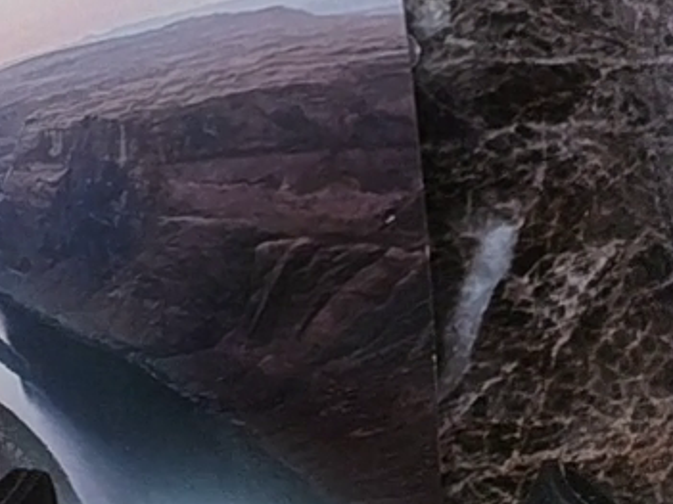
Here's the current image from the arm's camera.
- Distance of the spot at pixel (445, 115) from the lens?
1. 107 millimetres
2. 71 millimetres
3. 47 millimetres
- 1.
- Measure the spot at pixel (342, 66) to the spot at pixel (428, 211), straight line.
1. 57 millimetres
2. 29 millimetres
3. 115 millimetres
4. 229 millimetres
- 2.
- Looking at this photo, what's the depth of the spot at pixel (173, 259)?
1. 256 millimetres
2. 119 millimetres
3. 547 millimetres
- 2.
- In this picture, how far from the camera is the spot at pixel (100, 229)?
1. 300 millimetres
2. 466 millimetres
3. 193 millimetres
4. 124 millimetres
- 4.
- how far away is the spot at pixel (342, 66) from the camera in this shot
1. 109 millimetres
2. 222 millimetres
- 1.
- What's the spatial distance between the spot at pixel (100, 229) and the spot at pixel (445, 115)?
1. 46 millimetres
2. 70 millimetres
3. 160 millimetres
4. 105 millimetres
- 2.
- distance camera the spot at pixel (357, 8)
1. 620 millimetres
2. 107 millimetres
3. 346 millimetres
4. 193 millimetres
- 2.
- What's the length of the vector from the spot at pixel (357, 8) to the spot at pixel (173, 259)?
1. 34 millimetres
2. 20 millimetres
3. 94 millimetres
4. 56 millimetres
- 4.
